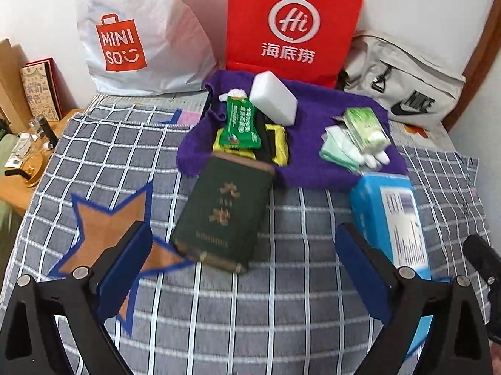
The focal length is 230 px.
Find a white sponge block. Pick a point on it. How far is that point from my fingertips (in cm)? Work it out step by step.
Where the fingertips would meet: pixel (243, 219), depth ≈ 13.1 cm
White sponge block: pixel (271, 97), depth ≈ 31.8 cm
Forward = object depth - fingertip depth = 31.8 - 13.1 = 18.7 cm
Right of the fingertips ≈ 3.9 cm
Down from the fingertips ≈ -12.2 cm
Straight-line distance = sqrt(forward^2 + right^2 + down^2) = sqrt(18.7^2 + 3.9^2 + (-12.2)^2) = 22.7 cm
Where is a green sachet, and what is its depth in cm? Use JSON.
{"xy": [239, 134], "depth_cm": 31.8}
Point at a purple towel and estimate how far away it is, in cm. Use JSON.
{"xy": [319, 104], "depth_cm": 43.4}
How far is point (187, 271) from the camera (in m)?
0.24
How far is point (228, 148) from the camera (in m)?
0.31
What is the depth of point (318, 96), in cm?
42.9
